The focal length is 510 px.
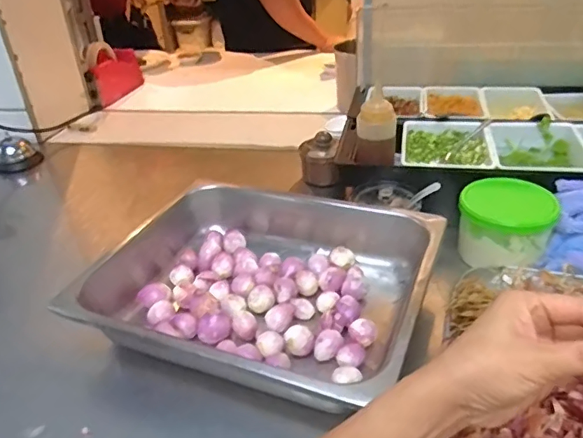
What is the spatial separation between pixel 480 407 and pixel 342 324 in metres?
0.187

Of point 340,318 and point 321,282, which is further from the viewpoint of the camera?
point 321,282

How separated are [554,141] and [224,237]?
18.33 inches

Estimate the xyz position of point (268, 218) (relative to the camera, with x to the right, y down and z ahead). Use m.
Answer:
(-0.031, -0.001, 0.671)

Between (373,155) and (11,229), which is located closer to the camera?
(373,155)

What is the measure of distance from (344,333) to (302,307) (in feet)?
0.171

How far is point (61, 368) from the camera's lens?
1.613 ft

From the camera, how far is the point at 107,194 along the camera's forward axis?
810 millimetres

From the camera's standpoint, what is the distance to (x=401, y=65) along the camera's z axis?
2.796 ft

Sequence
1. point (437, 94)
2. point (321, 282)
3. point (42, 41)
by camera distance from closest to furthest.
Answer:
1. point (321, 282)
2. point (437, 94)
3. point (42, 41)

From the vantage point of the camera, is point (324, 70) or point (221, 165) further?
point (324, 70)

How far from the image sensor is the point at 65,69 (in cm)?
107.5

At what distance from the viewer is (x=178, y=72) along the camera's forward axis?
1503mm

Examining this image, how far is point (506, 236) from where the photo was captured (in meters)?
0.529

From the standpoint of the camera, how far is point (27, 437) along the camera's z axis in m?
0.428

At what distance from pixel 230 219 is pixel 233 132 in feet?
1.530

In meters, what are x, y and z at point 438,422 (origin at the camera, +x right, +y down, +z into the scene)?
(0.092, 0.128, 0.318)

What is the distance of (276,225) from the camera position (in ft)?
2.205

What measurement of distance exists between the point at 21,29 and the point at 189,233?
609 millimetres

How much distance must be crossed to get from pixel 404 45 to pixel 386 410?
2.191 feet

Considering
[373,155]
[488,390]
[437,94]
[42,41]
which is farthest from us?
[42,41]

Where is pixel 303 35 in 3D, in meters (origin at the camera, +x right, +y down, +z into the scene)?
(0.038, -0.592, 1.633)

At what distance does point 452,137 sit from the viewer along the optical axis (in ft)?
2.367
